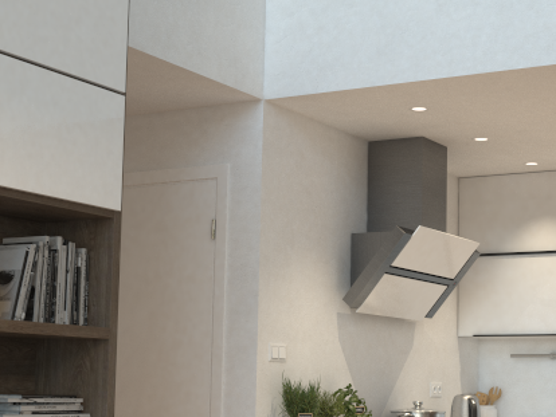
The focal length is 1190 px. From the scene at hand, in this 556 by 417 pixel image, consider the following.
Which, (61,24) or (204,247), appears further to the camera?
(204,247)

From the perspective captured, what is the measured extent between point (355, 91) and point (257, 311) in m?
1.04

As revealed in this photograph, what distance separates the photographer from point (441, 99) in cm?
520

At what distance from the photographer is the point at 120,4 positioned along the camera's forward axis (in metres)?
4.01

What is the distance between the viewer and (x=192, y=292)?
5.38 m

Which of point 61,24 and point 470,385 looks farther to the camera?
point 470,385

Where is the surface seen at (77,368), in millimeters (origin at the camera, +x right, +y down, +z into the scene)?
(-651, 522, 3932)

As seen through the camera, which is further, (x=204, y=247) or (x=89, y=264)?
(x=204, y=247)

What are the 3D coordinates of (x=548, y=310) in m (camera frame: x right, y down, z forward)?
(1.53, 0.57, 6.61)

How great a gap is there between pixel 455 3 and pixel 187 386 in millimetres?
2038

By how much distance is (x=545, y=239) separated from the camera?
668 cm

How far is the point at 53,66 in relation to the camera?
3722 mm

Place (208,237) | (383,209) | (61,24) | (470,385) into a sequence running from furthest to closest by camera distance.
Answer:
(470,385)
(383,209)
(208,237)
(61,24)

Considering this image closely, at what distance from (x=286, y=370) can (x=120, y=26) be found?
196 cm

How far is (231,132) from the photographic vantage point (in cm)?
539

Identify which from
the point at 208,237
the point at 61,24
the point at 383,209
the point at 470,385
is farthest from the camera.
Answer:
the point at 470,385

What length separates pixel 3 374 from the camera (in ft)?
12.8

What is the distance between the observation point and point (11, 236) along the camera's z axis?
3984 mm

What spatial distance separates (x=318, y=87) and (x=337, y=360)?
137 cm

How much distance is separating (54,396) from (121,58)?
1.12m

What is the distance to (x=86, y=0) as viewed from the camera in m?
3.87

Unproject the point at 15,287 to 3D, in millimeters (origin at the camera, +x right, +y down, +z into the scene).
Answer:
(-794, 243, 3699)

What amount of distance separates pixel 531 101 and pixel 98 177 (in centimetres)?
216
